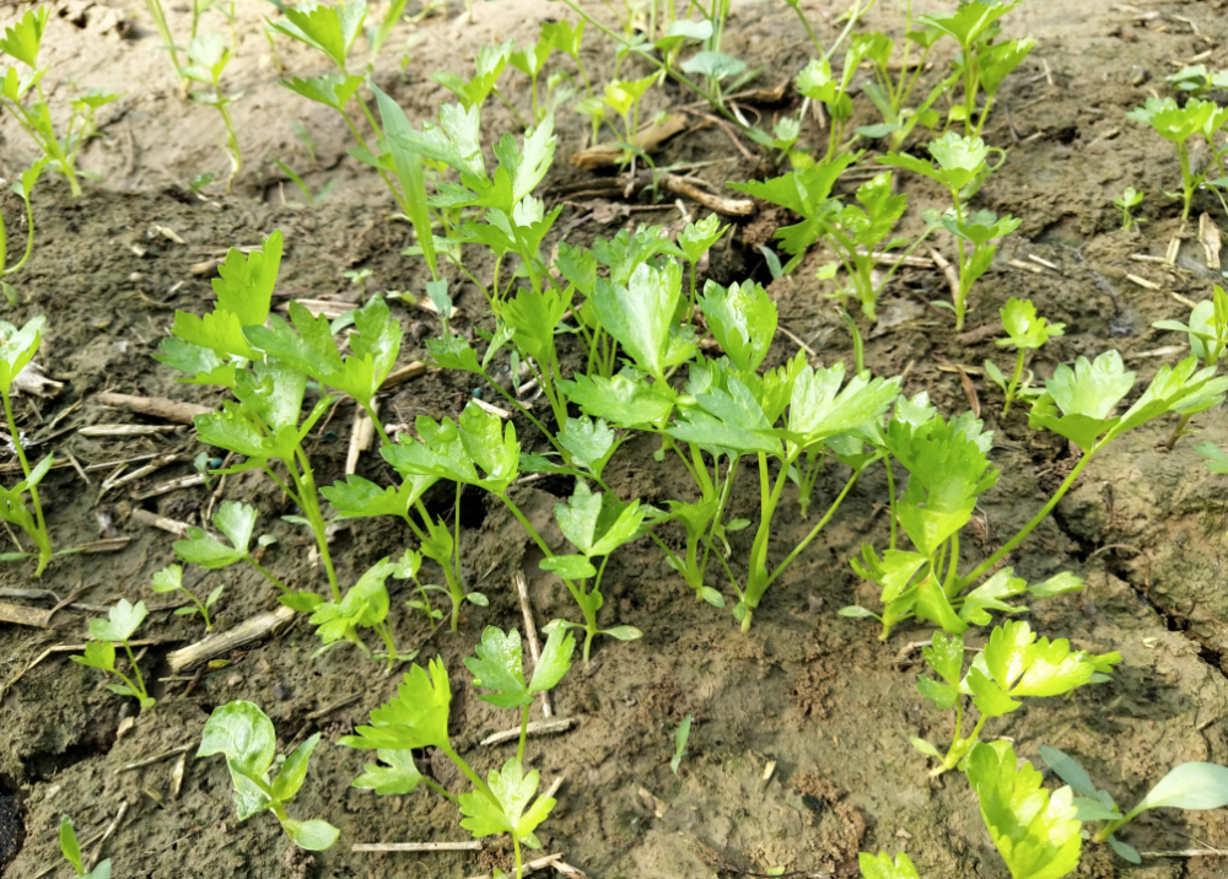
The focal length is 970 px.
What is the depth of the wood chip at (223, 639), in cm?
27.6
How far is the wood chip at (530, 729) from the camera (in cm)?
25.2
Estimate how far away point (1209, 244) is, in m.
0.363
